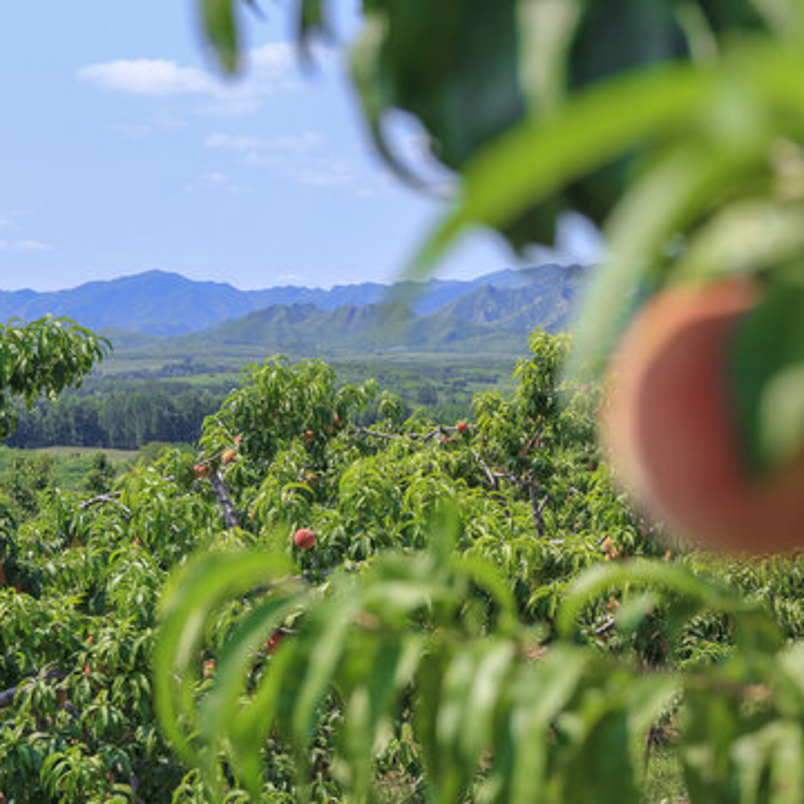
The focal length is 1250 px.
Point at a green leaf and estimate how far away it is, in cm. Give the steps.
Pixel: (190, 630)
Edge pixels: (161, 729), (228, 554)
Size in the image = √((228 − 161)² + (729 − 554)²) = 187 px
True size ≈ 6.1 cm
Depth = focal length × true size / size in the image = 1250 × 6.1 / 187 = 40.8 cm
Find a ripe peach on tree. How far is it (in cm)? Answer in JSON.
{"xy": [715, 450], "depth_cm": 29.5}
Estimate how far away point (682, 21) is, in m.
0.36
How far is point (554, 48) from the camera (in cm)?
33.2
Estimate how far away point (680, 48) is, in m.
0.36
